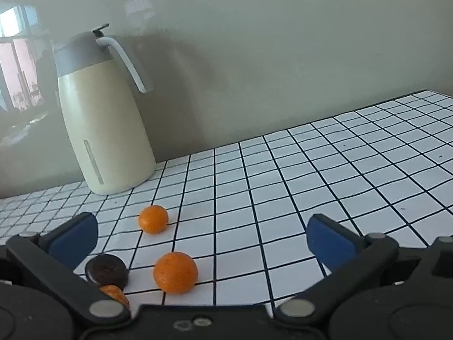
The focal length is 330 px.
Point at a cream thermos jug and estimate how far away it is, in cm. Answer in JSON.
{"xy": [103, 121], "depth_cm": 50.8}
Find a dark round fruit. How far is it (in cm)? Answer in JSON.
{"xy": [103, 269], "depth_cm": 29.1}
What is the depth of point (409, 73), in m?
0.59
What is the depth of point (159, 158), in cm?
66.1
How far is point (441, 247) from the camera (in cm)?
7.0
